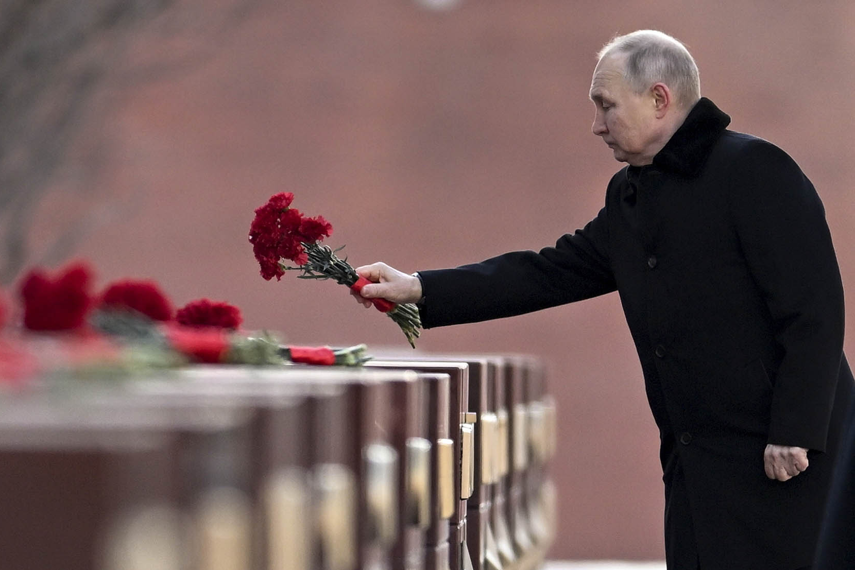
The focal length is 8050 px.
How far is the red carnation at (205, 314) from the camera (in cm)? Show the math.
Edges: (175, 312), (242, 317)
Actual size ≈ 10.5 cm
Size in pixels = √((242 - 175)² + (317 - 312)²) = 67 px
Distance = focal length · actual size / size in pixels = 8050 · 10.5 / 67 = 1261.6 cm
